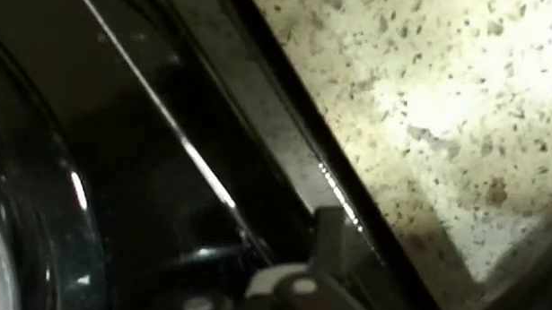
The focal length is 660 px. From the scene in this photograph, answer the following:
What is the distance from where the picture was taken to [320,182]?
0.796 feet

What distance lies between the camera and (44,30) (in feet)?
0.601

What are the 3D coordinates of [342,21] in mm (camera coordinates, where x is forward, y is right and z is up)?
(227, 23, 46)

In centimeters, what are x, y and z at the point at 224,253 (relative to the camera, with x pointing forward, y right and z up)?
(20.4, -1.5, -3.0)

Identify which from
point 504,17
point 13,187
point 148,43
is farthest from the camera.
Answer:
point 504,17

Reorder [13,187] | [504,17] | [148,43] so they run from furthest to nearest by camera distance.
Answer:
[504,17]
[13,187]
[148,43]

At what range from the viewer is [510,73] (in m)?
0.226

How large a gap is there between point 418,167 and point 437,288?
56mm

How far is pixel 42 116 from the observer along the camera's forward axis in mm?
191

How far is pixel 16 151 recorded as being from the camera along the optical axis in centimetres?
19.5

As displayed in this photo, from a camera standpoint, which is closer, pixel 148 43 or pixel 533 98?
pixel 148 43

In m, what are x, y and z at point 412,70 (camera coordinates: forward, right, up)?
(0.230, 0.048, 0.030)

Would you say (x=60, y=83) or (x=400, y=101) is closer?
(x=60, y=83)

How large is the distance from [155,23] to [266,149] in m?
0.043

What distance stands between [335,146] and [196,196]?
0.224ft

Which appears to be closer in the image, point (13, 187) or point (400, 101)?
point (13, 187)

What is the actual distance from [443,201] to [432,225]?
0.038 feet

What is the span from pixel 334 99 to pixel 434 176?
4.9 centimetres

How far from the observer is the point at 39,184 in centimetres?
19.9

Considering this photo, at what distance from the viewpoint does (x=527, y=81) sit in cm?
22.6

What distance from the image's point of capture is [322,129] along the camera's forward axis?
0.799 feet

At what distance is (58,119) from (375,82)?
0.105 metres

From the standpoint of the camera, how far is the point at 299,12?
0.748 feet
